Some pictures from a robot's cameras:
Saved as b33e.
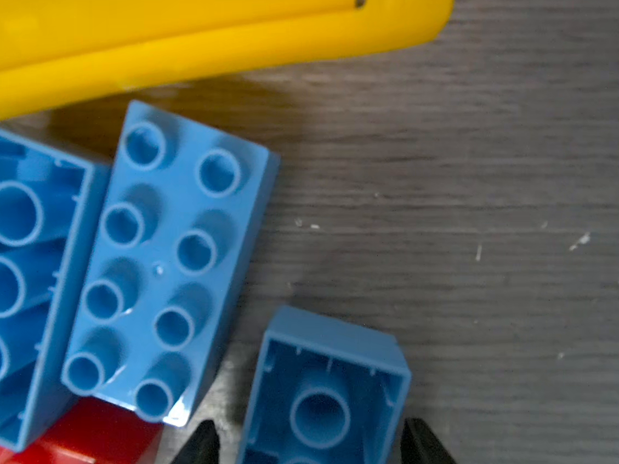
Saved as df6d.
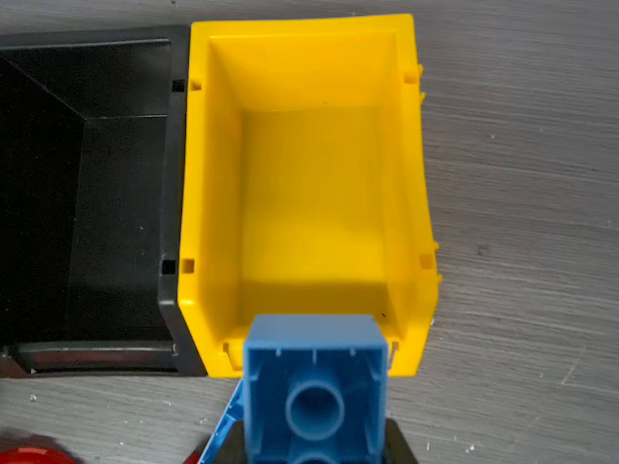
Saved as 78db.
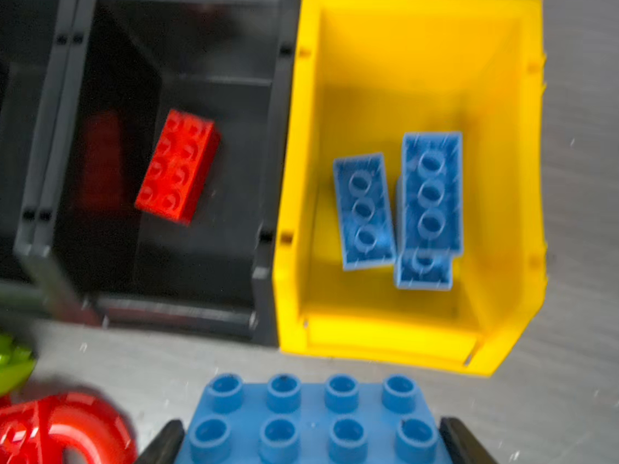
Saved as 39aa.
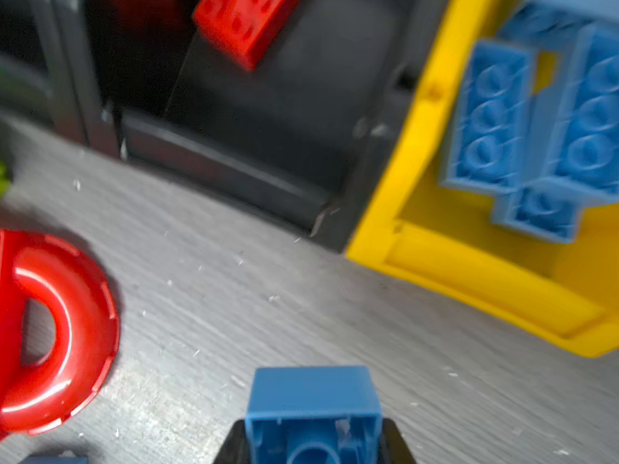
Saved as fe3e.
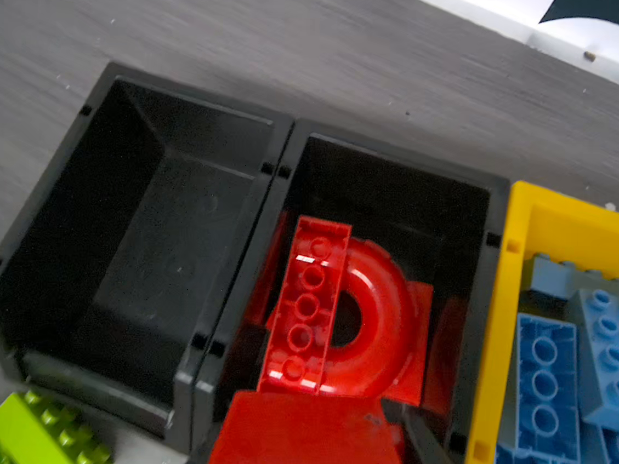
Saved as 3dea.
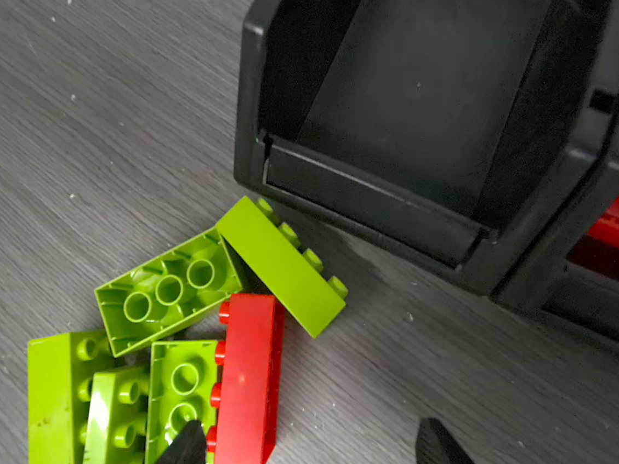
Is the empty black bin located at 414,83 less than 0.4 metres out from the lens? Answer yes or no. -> yes
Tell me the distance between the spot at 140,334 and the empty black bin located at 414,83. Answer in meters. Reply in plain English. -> 0.183 metres
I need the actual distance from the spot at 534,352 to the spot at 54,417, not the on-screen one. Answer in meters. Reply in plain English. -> I'd say 0.212 metres.
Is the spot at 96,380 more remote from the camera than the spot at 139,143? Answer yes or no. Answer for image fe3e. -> no
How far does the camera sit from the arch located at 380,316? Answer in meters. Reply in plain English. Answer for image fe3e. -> Roughly 0.207 metres.
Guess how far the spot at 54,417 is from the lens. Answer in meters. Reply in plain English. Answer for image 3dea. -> It's roughly 0.156 metres from the lens.
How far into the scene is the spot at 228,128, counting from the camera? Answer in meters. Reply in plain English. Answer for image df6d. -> Close to 0.227 metres.
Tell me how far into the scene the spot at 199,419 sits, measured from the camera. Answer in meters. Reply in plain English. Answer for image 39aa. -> It's about 0.194 metres away.
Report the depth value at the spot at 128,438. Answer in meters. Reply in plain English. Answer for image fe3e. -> 0.236 metres, roughly.
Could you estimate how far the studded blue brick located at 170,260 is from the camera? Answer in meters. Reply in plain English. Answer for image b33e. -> Around 0.082 metres.
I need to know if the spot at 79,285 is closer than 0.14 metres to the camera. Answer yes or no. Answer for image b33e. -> yes
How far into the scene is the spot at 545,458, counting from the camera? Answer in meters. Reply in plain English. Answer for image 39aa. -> Estimated at 0.194 metres.
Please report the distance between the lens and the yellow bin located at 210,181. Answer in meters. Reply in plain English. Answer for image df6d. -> It's roughly 0.192 metres from the lens.
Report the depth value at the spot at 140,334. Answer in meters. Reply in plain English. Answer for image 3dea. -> Roughly 0.174 metres.
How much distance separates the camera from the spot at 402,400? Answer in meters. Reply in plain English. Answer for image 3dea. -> Depth: 0.172 metres.
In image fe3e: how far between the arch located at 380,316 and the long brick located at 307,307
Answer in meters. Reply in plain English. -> Estimated: 0.041 metres.
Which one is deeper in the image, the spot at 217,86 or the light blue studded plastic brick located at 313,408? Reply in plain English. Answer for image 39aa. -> The spot at 217,86 sits farther back.
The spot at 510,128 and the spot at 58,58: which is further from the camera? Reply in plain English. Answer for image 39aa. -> It would be the spot at 510,128.
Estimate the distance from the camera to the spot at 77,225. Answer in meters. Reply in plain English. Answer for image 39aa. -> The depth is 0.196 metres.
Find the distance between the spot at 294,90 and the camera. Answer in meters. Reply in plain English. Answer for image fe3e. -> Its depth is about 0.312 metres.
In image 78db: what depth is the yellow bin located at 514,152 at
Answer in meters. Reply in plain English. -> 0.175 metres.
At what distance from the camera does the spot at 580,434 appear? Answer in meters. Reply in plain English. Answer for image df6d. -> Looks like 0.228 metres.
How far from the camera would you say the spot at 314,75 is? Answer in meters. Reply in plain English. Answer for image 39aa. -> I'd say 0.194 metres.
